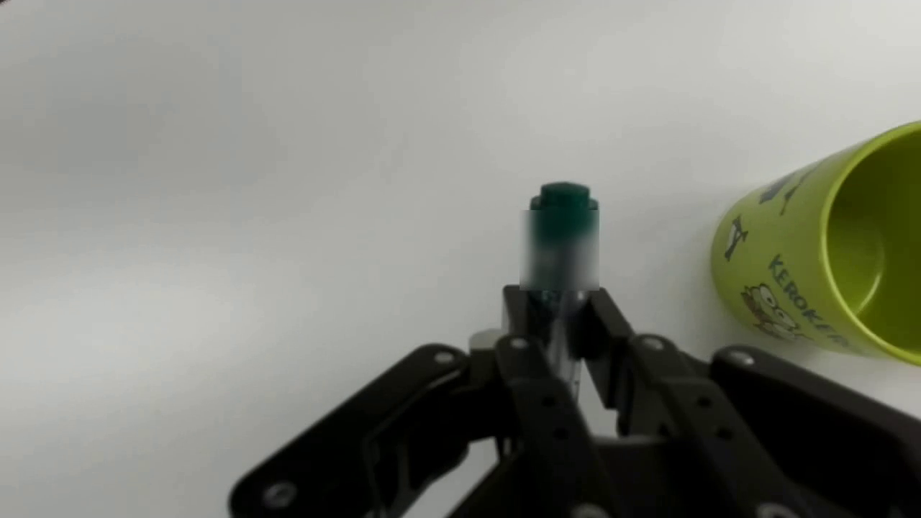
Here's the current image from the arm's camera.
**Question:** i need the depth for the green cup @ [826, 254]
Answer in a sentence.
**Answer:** From where the picture was taken, the green cup @ [826, 254] is about 17.9 cm away.

